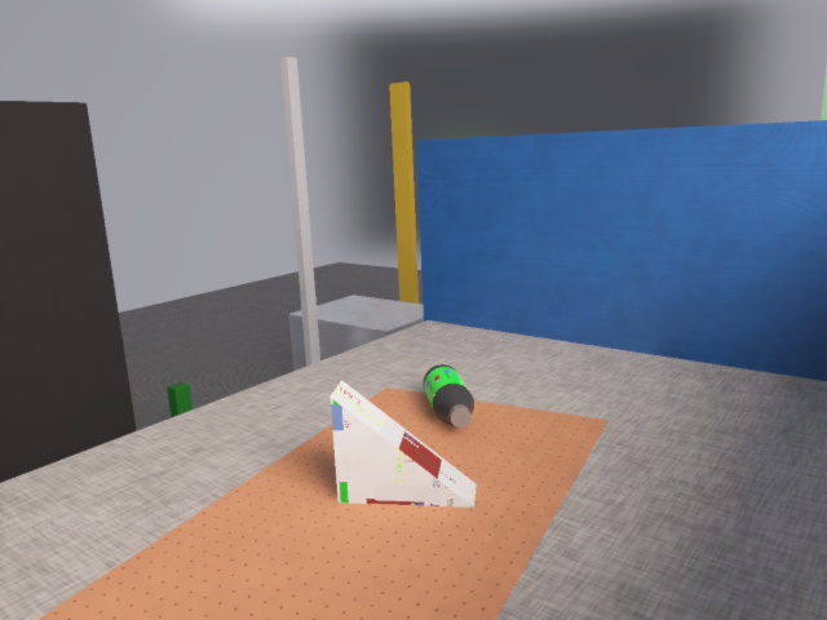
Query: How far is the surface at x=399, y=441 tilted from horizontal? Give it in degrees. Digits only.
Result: 40
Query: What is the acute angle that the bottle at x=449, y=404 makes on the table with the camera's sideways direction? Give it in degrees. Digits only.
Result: 82
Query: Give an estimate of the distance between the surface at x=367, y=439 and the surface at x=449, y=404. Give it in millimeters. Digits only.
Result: 226
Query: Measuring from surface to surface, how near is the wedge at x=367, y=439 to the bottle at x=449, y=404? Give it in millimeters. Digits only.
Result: 131
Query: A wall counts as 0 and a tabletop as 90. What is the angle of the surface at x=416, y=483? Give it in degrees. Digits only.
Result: 0
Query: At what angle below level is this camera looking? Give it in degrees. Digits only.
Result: 14
